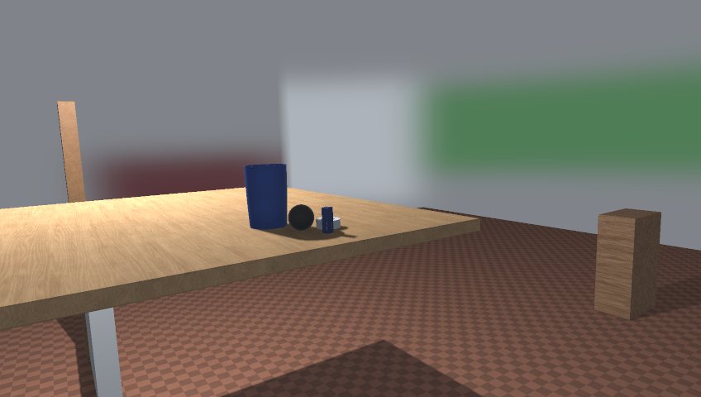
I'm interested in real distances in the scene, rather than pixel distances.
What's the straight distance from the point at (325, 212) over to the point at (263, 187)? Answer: 16 cm.
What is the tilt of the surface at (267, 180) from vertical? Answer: 1 deg.
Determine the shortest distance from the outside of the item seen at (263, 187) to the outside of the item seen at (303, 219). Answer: 3 cm.
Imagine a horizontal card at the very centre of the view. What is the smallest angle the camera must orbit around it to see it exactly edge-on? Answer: 8 deg.
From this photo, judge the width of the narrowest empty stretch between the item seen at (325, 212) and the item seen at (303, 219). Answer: 3 cm.
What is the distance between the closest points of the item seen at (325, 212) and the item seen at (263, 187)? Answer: 12 cm.
